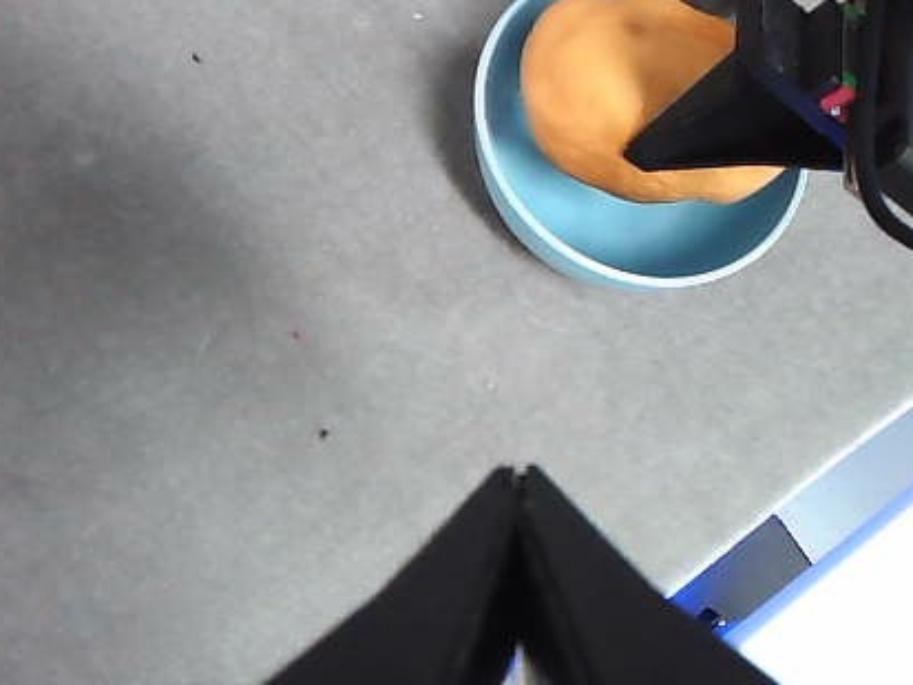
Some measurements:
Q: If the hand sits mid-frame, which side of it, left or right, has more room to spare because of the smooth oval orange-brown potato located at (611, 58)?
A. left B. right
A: A
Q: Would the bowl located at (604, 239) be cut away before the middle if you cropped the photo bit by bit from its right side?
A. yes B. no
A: A
